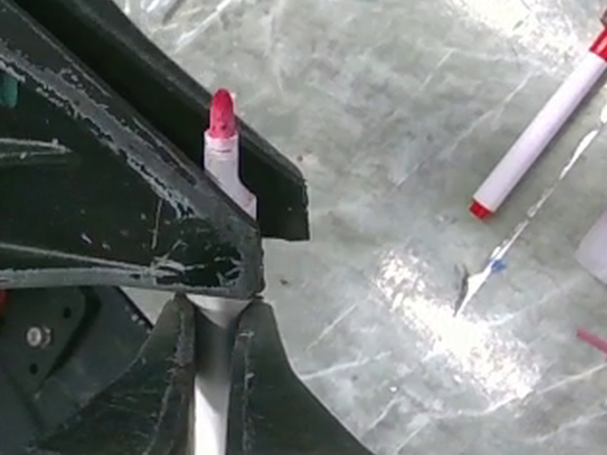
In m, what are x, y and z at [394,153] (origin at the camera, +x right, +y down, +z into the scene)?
(0.037, -0.031, 0.321)

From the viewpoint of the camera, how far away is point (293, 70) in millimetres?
350

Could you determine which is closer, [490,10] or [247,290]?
[247,290]

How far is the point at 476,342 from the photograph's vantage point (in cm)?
29.7

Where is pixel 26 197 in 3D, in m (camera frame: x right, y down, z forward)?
(-0.049, -0.005, 0.130)

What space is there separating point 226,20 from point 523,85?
15.2cm

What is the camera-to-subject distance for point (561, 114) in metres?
0.282

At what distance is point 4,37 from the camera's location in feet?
0.362

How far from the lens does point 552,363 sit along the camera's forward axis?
0.282m

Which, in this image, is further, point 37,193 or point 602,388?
point 602,388

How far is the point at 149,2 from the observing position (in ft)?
1.315

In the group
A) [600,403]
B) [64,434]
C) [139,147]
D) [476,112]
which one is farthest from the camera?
[476,112]

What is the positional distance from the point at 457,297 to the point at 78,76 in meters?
0.216

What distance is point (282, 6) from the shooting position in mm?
357

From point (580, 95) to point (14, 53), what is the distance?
0.732 feet

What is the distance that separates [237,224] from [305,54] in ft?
0.783

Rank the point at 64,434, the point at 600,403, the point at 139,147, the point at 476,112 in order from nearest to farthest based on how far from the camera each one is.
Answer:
the point at 64,434, the point at 139,147, the point at 600,403, the point at 476,112

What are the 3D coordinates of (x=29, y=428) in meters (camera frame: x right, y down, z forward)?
(-0.152, 0.112, 0.410)

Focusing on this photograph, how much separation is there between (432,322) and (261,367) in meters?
0.209

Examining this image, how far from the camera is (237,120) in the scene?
129mm

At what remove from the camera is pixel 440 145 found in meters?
0.311

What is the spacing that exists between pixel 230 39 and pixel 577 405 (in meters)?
0.226

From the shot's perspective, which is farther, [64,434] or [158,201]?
[158,201]
